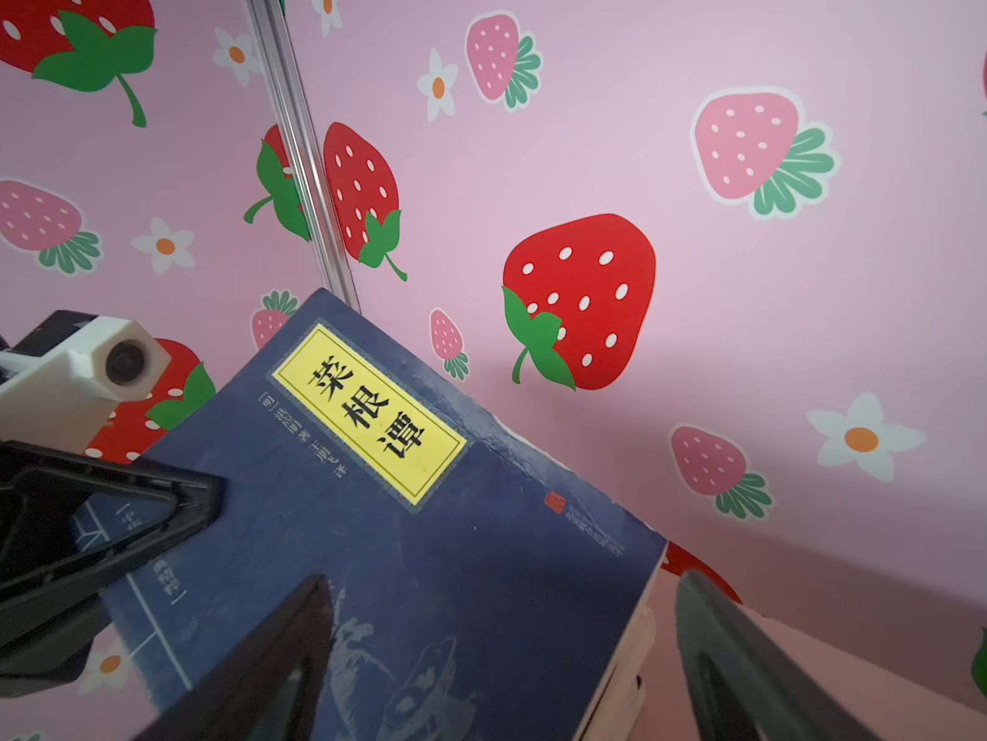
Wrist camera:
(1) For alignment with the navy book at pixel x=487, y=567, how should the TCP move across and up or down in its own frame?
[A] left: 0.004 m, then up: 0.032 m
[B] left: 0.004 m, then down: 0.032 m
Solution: [B]
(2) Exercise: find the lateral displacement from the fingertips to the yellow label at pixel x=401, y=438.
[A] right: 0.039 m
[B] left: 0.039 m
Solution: [B]
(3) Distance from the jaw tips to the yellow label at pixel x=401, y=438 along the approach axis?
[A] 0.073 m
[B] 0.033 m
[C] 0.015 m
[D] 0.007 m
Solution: [A]
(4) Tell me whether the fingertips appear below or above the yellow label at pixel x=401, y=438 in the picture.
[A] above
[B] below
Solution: [B]
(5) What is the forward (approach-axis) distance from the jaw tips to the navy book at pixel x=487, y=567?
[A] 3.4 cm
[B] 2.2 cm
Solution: [A]
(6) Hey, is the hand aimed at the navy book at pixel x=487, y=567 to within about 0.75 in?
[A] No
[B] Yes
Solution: [A]
